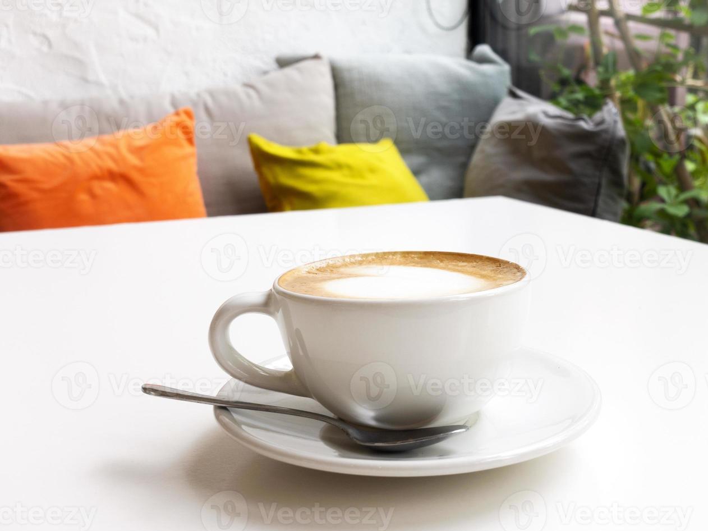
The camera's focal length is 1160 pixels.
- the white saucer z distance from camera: 52.2 cm
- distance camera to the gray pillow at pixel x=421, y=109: 234.6 cm
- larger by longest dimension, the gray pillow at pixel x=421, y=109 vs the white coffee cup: the gray pillow
